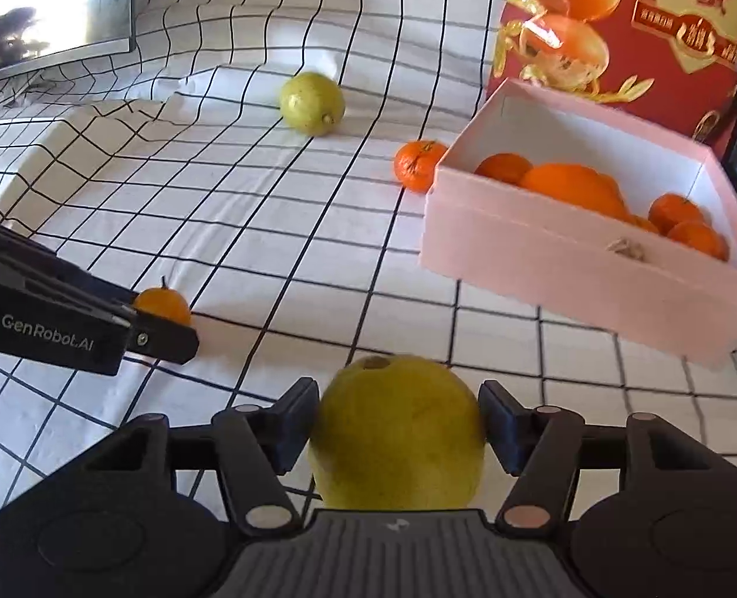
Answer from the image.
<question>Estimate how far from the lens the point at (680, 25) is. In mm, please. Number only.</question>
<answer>239</answer>
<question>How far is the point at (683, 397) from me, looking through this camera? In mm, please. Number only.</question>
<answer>189</answer>
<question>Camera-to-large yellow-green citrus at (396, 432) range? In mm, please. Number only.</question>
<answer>106</answer>
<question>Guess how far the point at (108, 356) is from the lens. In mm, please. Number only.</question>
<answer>126</answer>
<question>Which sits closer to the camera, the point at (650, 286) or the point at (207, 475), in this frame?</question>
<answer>point at (207, 475)</answer>
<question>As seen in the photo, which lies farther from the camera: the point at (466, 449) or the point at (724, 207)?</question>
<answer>point at (724, 207)</answer>
